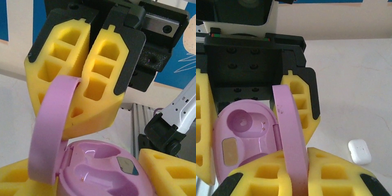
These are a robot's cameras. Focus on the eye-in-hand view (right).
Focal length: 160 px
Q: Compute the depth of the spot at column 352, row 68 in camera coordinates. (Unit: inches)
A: around 22.9 in
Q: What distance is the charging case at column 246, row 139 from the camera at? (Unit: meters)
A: around 0.099 m
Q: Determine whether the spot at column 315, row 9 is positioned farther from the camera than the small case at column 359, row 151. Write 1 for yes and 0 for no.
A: 1
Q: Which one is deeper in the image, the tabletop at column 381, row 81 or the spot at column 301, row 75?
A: the tabletop at column 381, row 81
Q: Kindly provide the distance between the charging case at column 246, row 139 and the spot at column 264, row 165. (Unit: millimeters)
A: around 33 mm
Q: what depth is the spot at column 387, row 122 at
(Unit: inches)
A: around 17.4 in
